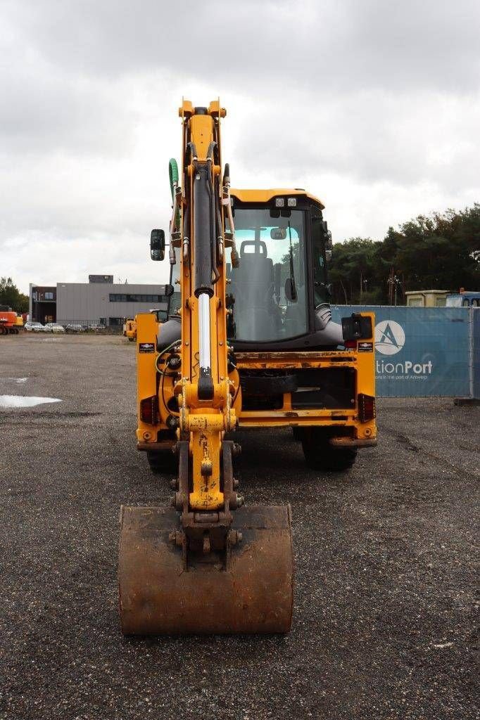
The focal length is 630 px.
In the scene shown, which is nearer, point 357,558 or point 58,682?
point 58,682

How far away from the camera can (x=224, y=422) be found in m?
3.29

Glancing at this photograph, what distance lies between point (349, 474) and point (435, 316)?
6035mm

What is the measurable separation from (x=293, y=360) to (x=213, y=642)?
10.5ft

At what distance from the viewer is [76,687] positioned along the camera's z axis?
9.53 ft

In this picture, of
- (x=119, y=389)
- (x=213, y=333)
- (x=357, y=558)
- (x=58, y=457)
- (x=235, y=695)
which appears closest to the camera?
(x=235, y=695)

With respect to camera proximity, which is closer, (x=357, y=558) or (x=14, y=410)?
(x=357, y=558)

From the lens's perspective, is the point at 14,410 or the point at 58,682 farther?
the point at 14,410

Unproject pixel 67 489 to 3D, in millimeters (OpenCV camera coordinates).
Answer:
(-1688, 1269, 6164)

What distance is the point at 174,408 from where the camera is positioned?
223 inches

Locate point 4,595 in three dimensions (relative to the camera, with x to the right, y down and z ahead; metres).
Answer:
(-1.43, 1.43, 3.84)

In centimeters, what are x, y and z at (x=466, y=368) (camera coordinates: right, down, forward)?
(431, 15, 1197)

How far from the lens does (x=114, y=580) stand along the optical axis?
13.2ft

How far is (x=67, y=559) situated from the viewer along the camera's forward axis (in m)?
4.39

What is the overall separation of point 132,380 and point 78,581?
13.2 m

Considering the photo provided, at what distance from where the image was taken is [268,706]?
9.12 ft

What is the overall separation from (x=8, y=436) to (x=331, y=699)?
7131mm

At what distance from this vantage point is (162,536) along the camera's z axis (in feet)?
10.9

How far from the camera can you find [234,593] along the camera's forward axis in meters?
3.16

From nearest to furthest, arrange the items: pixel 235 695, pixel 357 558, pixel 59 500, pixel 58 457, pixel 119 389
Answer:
1. pixel 235 695
2. pixel 357 558
3. pixel 59 500
4. pixel 58 457
5. pixel 119 389

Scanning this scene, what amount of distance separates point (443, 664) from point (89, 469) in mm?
4741

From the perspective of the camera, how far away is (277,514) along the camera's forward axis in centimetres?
346

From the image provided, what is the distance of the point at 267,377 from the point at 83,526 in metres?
2.14
